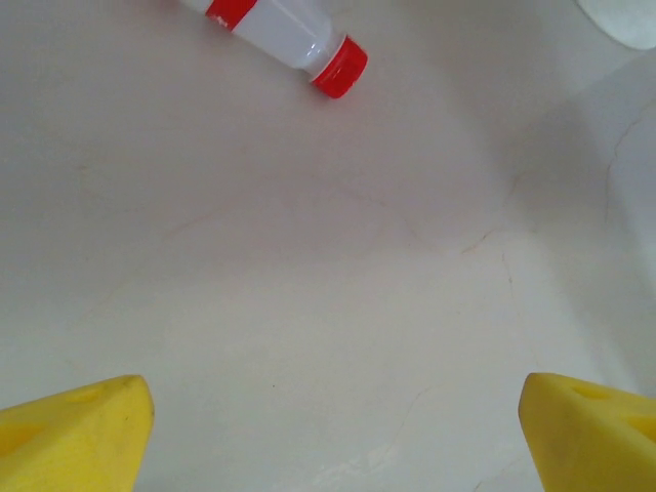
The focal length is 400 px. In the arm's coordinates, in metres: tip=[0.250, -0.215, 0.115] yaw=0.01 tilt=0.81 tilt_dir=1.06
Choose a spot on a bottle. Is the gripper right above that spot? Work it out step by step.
Bottle: pixel (292, 30)
Where the gripper would land: (232, 369)
Error right in the image: about 0.013 m
Error up in the image: about 0.155 m
Image right, in the arm's axes = (cos(yaw), sin(yaw)) = (cos(0.01), sin(0.01)) = (1.000, 0.010)
Image up, in the arm's axes = (-sin(yaw), cos(yaw)) = (-0.010, 1.000)
Move = error right * image right + error up * image up = 0.013 * (1.000, 0.010) + 0.155 * (-0.010, 1.000) = (0.011, 0.155) m
Target = tip + move = (0.250, -0.215) + (0.011, 0.155) = (0.261, -0.060) m
Length of the move = sqrt(0.011^2 + 0.155^2) = 0.155 m
Lined up (within 0.02 m)? 0.155 >= 0.02, so no
